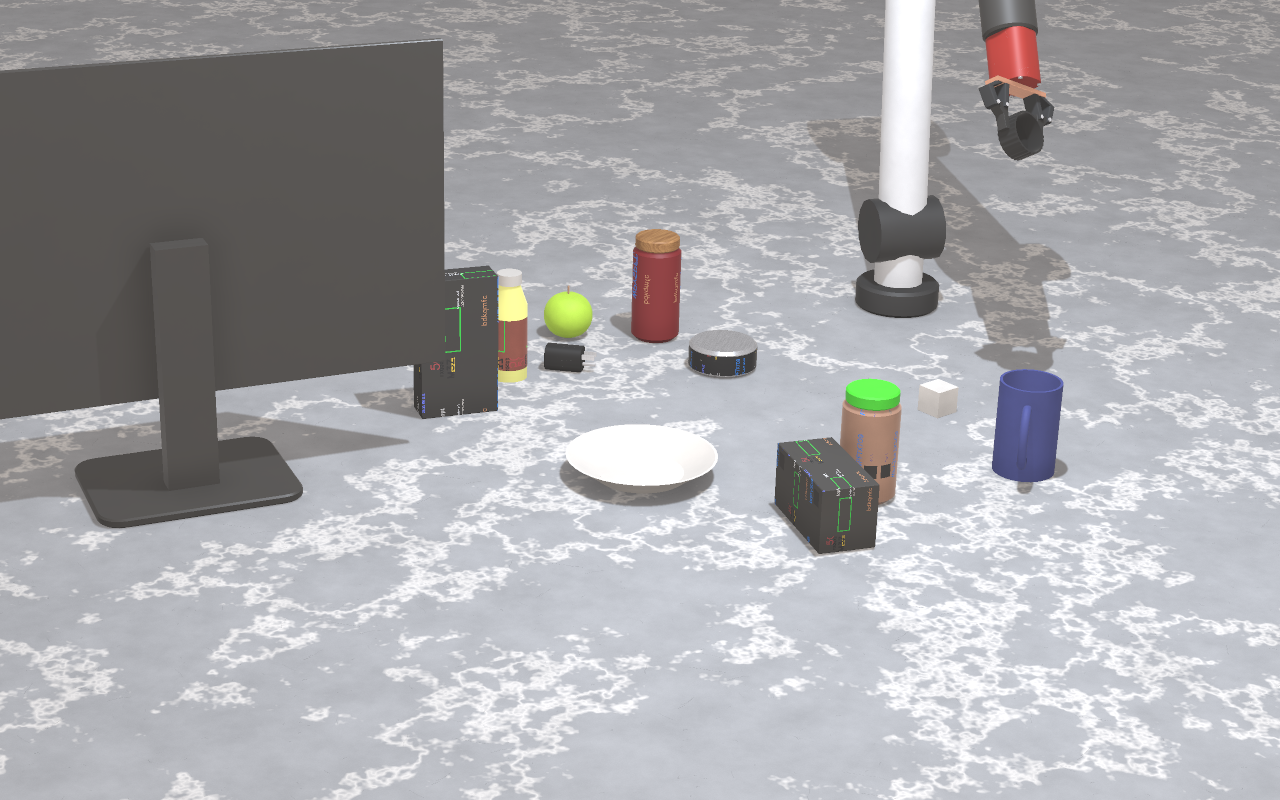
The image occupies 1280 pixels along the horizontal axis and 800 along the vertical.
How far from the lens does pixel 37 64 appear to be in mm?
4123

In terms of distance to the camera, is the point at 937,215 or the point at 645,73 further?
the point at 645,73

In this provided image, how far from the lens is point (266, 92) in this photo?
7.629ft

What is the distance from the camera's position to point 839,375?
2.800 metres

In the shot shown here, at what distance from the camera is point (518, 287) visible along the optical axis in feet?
8.920

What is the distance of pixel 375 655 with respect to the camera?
2.112 m

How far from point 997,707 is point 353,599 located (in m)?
0.632

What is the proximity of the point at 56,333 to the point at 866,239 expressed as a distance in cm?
113.8

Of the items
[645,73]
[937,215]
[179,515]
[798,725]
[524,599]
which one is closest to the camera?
[798,725]

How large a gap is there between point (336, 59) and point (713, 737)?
831mm

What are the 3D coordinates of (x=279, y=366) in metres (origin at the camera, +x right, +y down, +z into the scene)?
(-0.389, -0.036, 2.441)

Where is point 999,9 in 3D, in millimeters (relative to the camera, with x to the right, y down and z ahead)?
(420, -457, 2645)

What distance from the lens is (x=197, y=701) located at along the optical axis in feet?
6.644

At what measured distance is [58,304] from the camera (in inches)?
91.19

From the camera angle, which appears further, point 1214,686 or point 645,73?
point 645,73

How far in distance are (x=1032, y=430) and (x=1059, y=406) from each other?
0.136ft

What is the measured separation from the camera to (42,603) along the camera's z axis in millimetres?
2190
